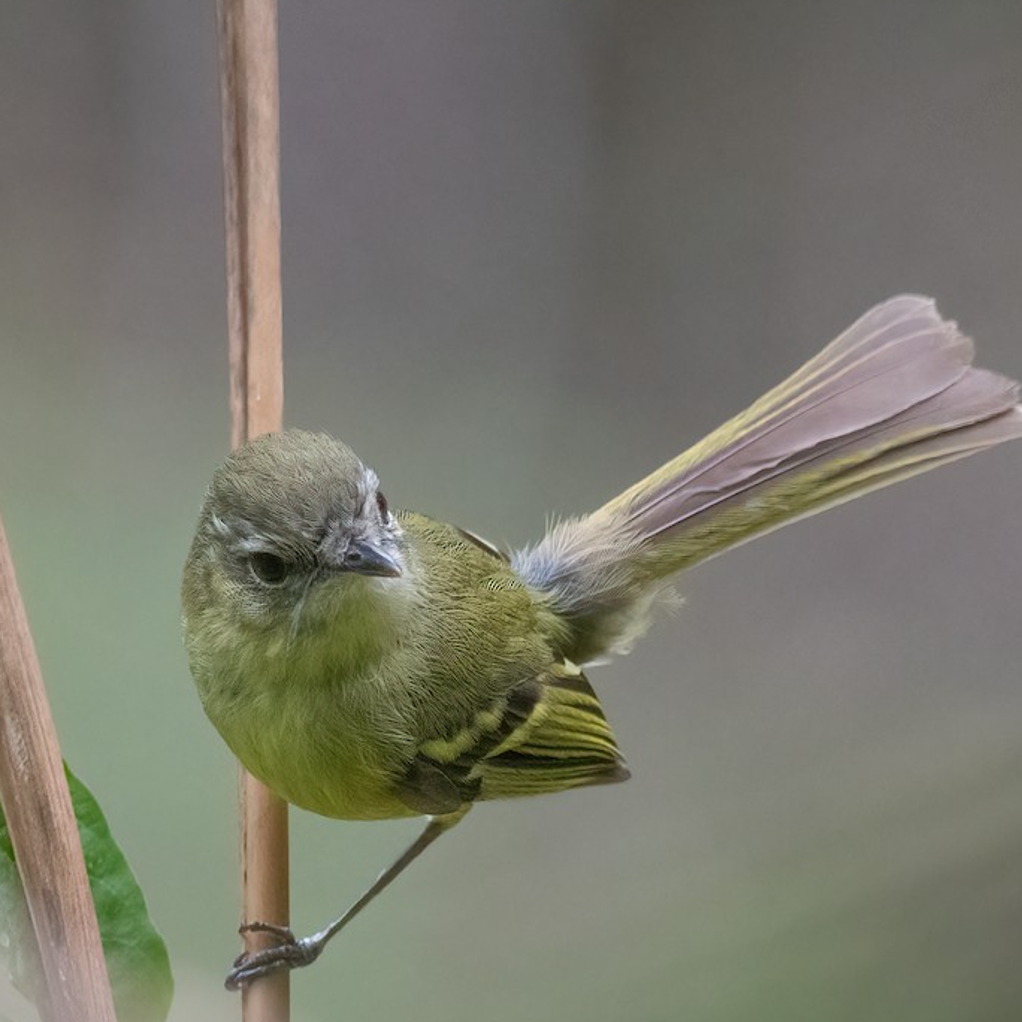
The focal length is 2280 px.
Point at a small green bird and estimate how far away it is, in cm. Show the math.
Pixel: (511, 634)
Edge pixels: (218, 726), (1000, 375)
Size in pixels = sqrt((1000 - 218)^2 + (726 - 375)^2) = 857 px
True size: about 8.3 cm
Distance = focal length * true size / size in pixels = 2280 * 8.3 / 857 = 22.1 cm
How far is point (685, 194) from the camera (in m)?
0.275
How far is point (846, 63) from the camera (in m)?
0.273
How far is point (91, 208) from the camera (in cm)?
26.0
